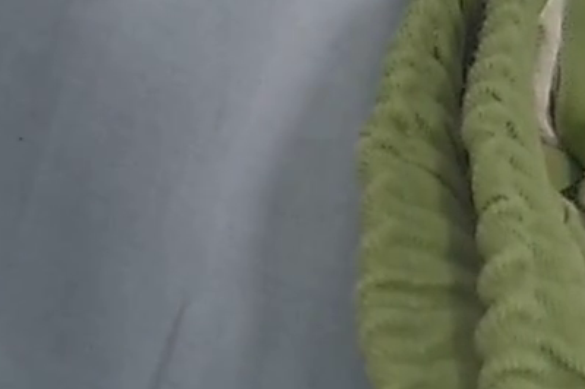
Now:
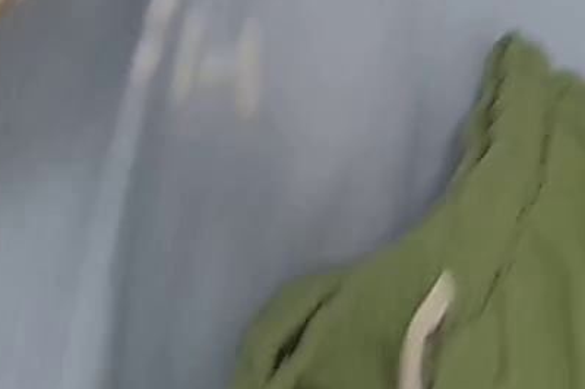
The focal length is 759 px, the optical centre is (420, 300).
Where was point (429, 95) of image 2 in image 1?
out of view
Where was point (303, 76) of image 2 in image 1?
out of view
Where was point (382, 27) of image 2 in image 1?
out of view
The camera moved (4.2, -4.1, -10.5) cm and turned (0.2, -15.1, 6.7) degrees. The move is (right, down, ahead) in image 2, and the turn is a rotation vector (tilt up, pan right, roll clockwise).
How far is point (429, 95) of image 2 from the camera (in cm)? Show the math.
Match in image 1: out of view, so can't triangulate
Estimated depth ≈ 26.8 cm
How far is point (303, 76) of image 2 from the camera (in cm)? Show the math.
Match in image 1: out of view, so can't triangulate
Estimated depth ≈ 23.5 cm
